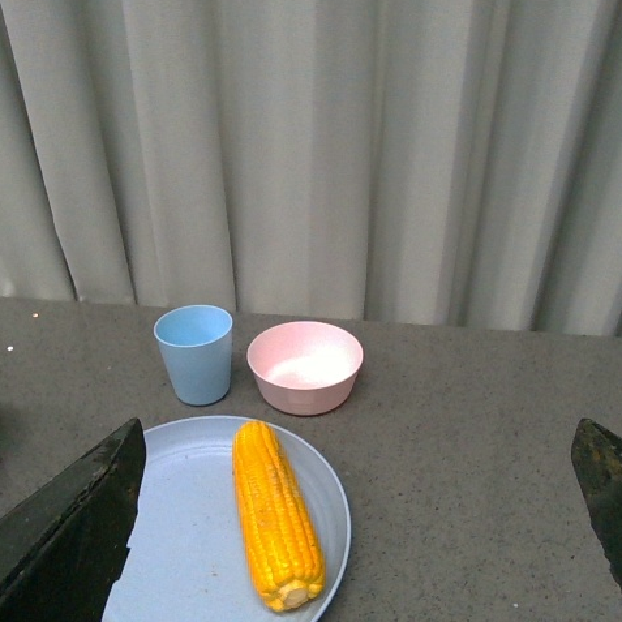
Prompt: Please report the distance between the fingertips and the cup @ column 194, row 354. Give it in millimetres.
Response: Looks like 405 mm.

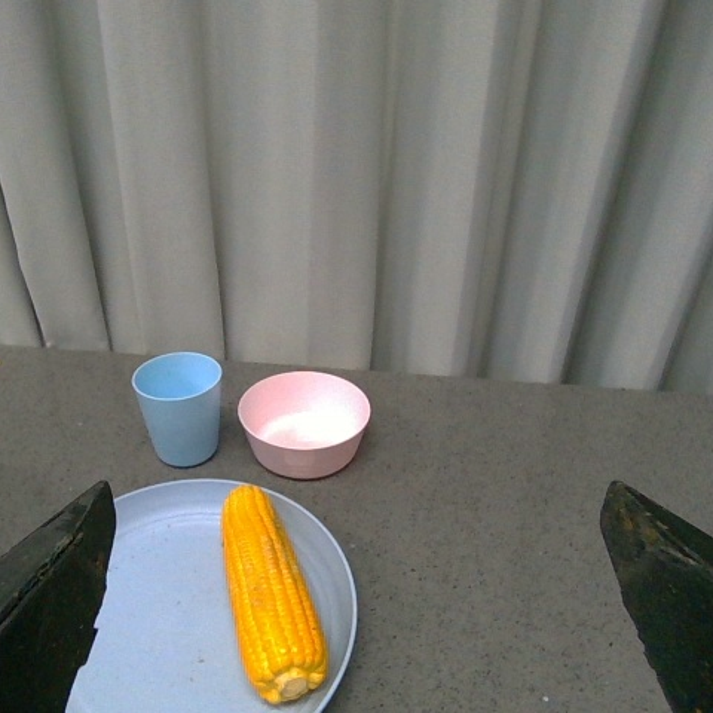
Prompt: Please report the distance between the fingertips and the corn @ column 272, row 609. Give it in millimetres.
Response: Looks like 279 mm.

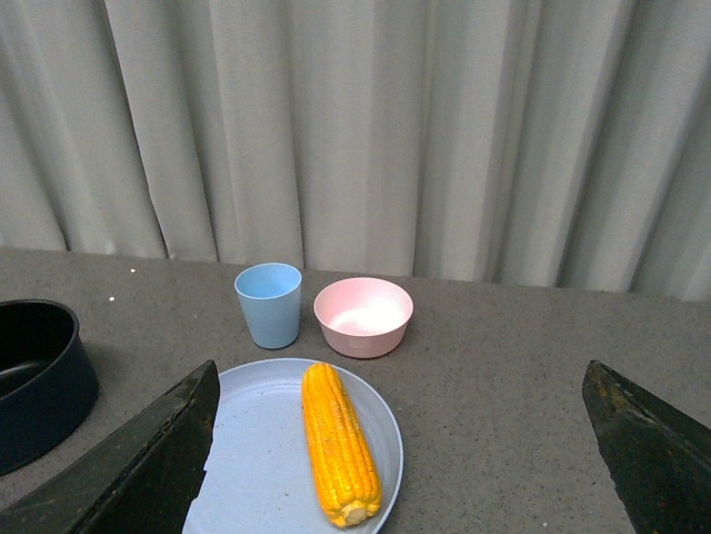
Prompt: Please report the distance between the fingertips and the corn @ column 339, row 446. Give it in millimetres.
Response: Looks like 284 mm.

